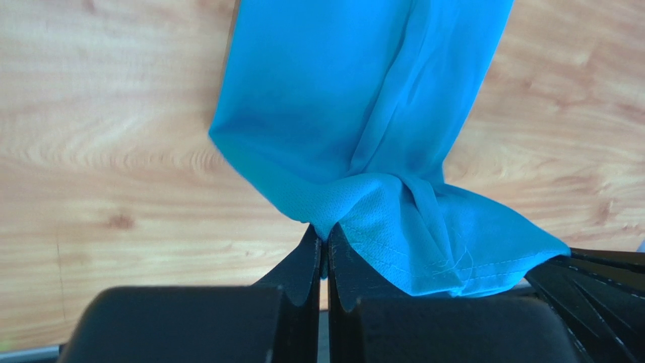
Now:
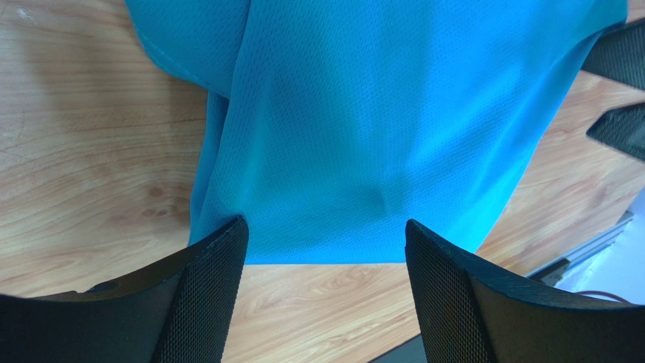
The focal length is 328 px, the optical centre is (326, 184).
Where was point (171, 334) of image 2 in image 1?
on the gripper
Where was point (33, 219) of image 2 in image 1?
out of view
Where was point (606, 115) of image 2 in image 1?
moved
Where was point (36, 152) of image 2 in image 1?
out of view
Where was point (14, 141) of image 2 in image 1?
out of view
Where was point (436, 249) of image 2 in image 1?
on the gripper
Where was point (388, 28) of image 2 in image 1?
out of view
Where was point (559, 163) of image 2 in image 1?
[554, 139]
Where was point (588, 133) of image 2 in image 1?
moved
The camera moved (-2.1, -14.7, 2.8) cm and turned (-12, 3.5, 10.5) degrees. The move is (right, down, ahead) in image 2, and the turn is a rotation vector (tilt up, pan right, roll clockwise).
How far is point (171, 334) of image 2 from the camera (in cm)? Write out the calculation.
Match in image 1: it moves with the camera, so can't triangulate
Depth by eye ~ 7.7 cm
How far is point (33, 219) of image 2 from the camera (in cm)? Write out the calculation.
Match in image 1: out of view, so can't triangulate
Depth by eye ~ 12.1 cm
